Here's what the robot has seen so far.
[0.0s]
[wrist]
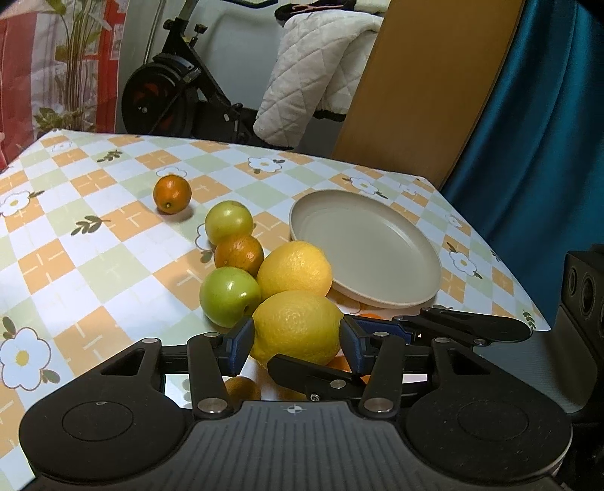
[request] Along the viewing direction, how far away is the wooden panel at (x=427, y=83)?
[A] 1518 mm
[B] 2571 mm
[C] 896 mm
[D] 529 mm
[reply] D
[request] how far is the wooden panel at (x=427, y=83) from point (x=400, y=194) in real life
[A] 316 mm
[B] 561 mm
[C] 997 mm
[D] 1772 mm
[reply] A
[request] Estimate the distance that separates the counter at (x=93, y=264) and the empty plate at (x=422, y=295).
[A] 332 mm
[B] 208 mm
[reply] A
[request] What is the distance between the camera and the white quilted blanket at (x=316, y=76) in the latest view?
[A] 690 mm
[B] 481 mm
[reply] A
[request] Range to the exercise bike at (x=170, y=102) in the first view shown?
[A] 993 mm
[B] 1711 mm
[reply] A
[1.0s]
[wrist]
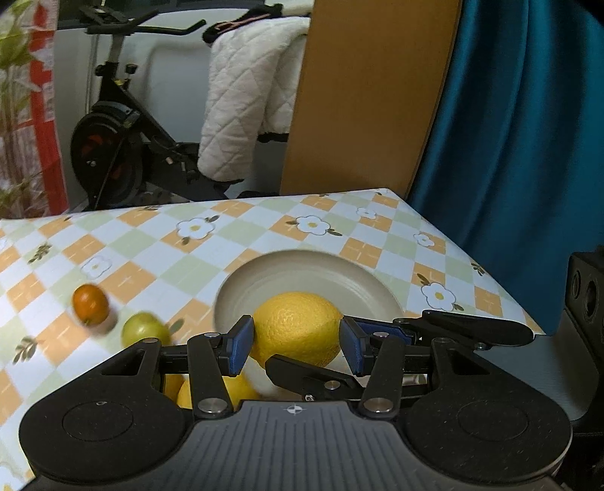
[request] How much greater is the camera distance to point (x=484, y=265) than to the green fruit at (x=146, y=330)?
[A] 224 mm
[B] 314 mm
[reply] B
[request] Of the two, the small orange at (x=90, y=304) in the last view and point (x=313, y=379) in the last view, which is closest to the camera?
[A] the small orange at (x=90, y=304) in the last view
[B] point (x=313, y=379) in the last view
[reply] B
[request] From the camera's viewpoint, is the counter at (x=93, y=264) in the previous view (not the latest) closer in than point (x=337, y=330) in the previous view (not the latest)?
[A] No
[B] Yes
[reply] A
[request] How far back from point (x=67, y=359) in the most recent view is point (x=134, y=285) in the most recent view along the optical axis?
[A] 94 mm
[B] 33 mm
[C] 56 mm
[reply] A
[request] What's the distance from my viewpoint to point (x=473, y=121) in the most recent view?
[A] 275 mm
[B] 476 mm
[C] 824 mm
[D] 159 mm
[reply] B
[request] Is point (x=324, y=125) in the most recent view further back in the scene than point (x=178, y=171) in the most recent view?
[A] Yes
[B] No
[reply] B
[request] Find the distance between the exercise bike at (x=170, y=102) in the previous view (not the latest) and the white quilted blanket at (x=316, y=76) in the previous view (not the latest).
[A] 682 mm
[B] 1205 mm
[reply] A
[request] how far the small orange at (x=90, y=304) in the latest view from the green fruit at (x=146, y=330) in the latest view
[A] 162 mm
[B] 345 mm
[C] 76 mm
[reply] C
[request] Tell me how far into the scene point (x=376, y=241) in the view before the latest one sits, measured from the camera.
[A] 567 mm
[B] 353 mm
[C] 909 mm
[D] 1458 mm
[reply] B
